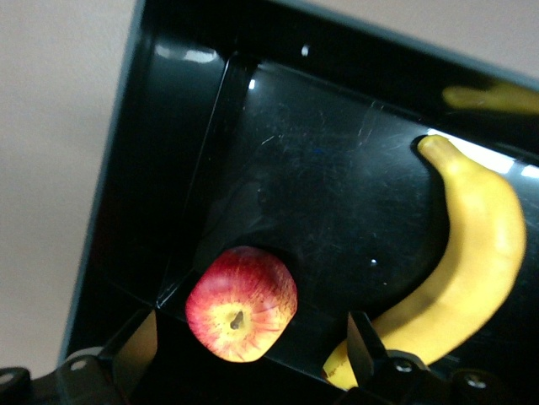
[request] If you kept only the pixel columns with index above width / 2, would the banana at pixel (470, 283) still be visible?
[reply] Yes.
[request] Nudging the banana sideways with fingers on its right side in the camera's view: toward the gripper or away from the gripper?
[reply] Toward the gripper.
